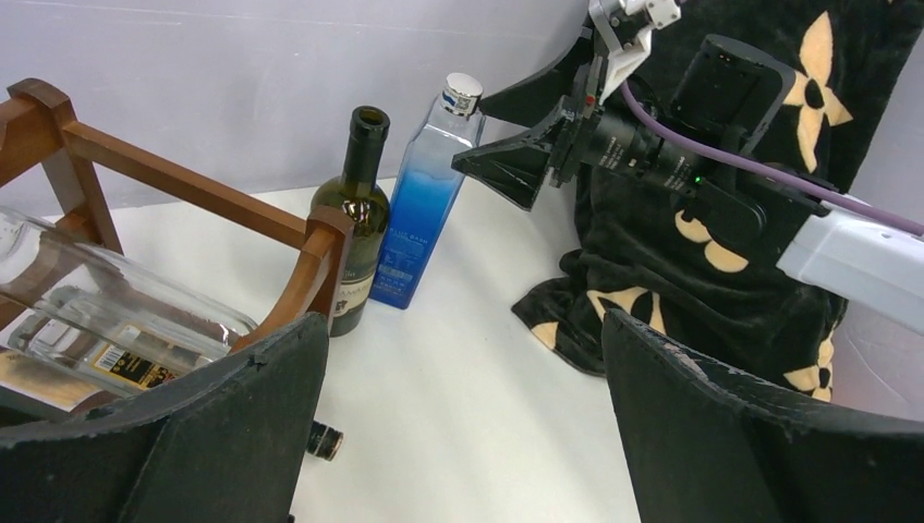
Q1. Does the bottle seen at 447,135 fit in 4 in of space side to side? (Y/N)
A1. Y.

Q2. The bottle seen at 447,135 is how far from the camera? A rough figure will do. Use a full sentence.
A2. The camera is separated from the bottle seen at 447,135 by 16 in.

